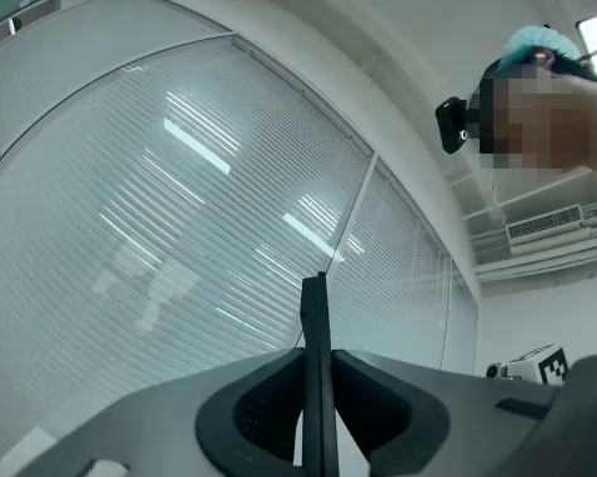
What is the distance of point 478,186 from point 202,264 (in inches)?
98.85

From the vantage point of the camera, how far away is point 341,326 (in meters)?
0.58

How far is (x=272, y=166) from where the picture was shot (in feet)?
2.15

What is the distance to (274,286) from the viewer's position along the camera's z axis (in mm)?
533

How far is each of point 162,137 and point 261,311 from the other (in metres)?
0.59

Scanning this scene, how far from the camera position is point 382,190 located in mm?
982

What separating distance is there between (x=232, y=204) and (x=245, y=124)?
1.113ft

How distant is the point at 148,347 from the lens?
1.069ft

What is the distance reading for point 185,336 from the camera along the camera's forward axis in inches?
14.87

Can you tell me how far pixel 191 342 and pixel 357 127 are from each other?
125.0 cm

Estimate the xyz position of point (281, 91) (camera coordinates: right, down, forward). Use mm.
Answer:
(-91, -722, 818)

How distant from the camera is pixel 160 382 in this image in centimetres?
31.0

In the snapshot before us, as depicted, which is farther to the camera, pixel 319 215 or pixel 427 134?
pixel 427 134

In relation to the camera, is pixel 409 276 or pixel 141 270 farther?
pixel 409 276

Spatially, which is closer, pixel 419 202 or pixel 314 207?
pixel 314 207

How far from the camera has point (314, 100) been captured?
928 mm

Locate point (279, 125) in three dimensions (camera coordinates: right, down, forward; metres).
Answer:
(-0.084, -0.471, 0.737)

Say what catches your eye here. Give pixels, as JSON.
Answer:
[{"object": "handset", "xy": [314, 315]}]
